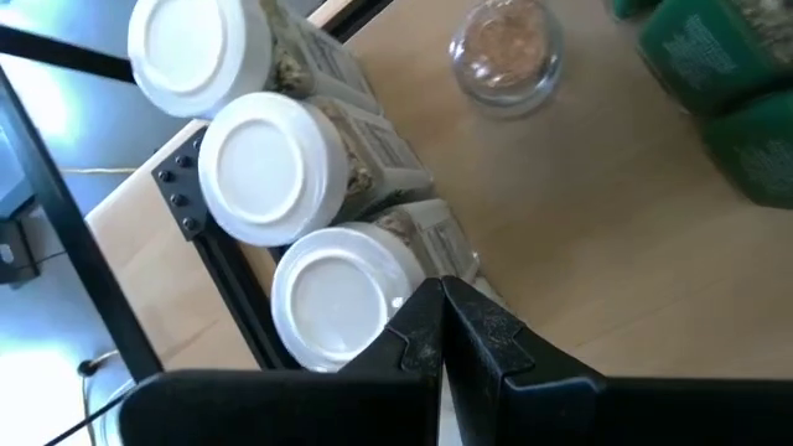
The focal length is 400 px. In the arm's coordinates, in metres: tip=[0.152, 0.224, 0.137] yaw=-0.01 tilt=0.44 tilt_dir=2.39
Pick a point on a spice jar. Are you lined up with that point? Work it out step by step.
Spice jar: pixel (504, 50)
Going straight down, the gripper lands at: (484, 253)
Offset right in the image ≈ 0.014 m
Offset up in the image ≈ 0.077 m
Image right, in the arm's axes = (cos(yaw), sin(yaw)) = (cos(-0.01), sin(-0.01)) = (1.000, -0.010)
Image up, in the arm's axes = (-sin(yaw), cos(yaw)) = (0.010, 1.000)
Move = offset right × image right + offset up × image up = 0.014 × (1.000, -0.010) + 0.077 × (0.010, 1.000) = (0.015, 0.077) m
Goal = tip + move = (0.152, 0.224) + (0.015, 0.077) = (0.167, 0.301) m
Distance to move = √(0.015² + 0.077²) = 0.078 m
Lined up (within 0.02 m)? 0.078 ≥ 0.02, so no
